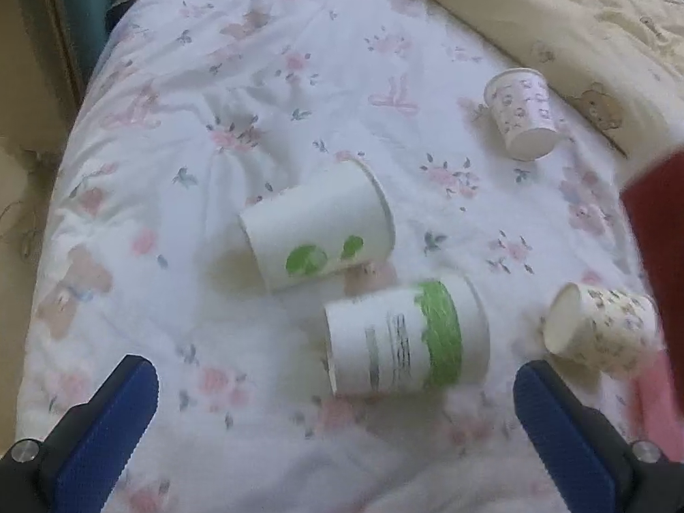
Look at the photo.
**Question:** How distant is the leaf-print cup at pixel [314, 235] from the small patterned cup at pixel [601, 328]?
**Answer:** 0.200m

**Question:** Before the grasp: does the green-banded cup at pixel [403, 337] fit within a 0.03m grip aperture? Reply YES or NO.
**Answer:** NO

**Question:** The leaf-print cup at pixel [314, 235]: how long?
**Answer:** 0.083m

**Question:** Which sits closer to the camera, the pink box or the floral bedsheet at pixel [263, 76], in this frame?
**Answer:** the pink box

**Question:** What's the depth of the small patterned cup at pixel [601, 328] in this frame?
**Answer:** 0.237m

